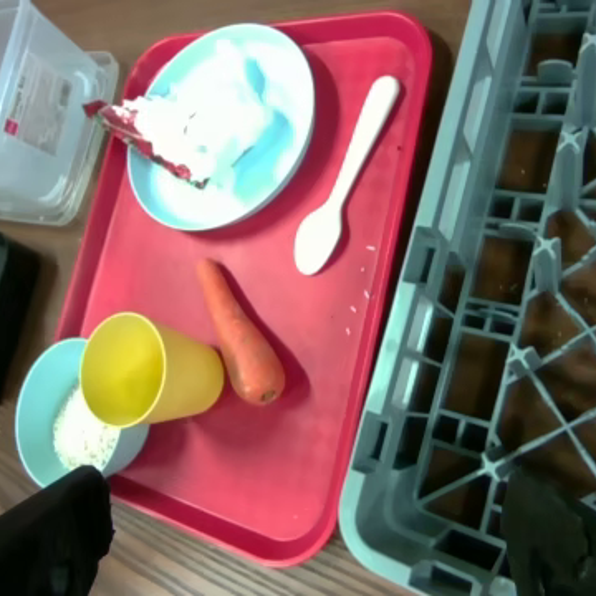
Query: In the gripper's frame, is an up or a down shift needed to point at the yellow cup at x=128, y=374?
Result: down
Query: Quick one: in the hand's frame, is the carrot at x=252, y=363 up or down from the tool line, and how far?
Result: down 12.6 cm
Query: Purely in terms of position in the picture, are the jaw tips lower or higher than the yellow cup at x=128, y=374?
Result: lower
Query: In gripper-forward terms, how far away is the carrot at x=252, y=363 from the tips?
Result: about 24.8 cm
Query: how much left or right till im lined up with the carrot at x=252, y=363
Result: left 3.8 cm
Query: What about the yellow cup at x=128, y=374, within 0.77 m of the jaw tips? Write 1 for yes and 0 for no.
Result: 1
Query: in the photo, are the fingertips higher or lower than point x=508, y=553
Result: higher
